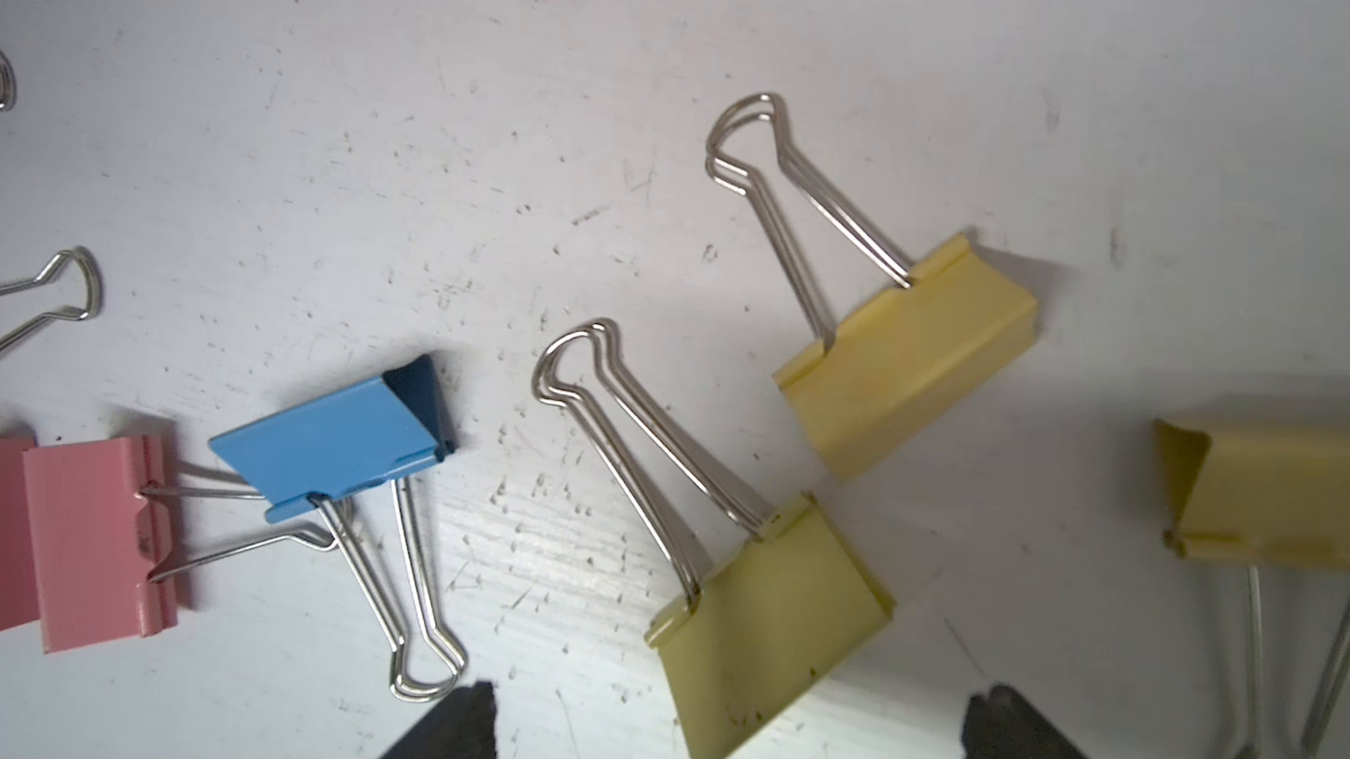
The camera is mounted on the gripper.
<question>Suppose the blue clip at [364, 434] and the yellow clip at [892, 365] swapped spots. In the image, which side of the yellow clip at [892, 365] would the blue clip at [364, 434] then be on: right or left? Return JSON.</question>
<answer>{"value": "right"}</answer>
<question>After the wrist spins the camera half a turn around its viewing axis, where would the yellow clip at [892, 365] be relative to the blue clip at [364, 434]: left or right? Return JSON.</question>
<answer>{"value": "left"}</answer>
